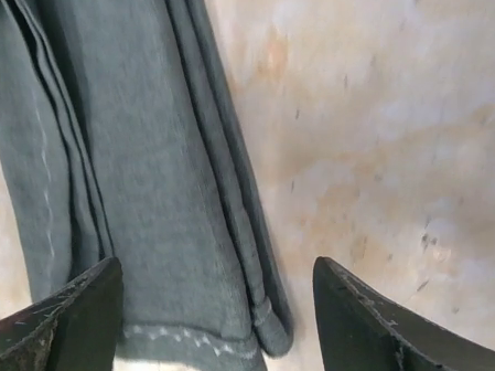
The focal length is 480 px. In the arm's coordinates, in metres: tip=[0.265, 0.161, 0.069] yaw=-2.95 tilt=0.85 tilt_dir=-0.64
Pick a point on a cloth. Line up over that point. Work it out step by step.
Cloth: at (76, 13)
Spot straight below the gripper: (308, 218)
Offset right in the image: about -0.132 m
Offset up in the image: about 0.084 m
Image right, in the arm's axes = (cos(yaw), sin(yaw)) = (cos(-2.95), sin(-2.95)) = (-0.982, -0.190)
Image up, in the arm's axes = (-sin(yaw), cos(yaw)) = (0.190, -0.982)
Move = offset right * image right + offset up * image up = -0.132 * (-0.982, -0.190) + 0.084 * (0.190, -0.982) = (0.146, -0.057) m
Goal = tip + move = (0.265, 0.161) + (0.146, -0.057) = (0.411, 0.104) m
Length of the move = sqrt(0.146^2 + (-0.057)^2) = 0.157 m
Lined up already (within 0.02 m)? 0.157 >= 0.02, so no
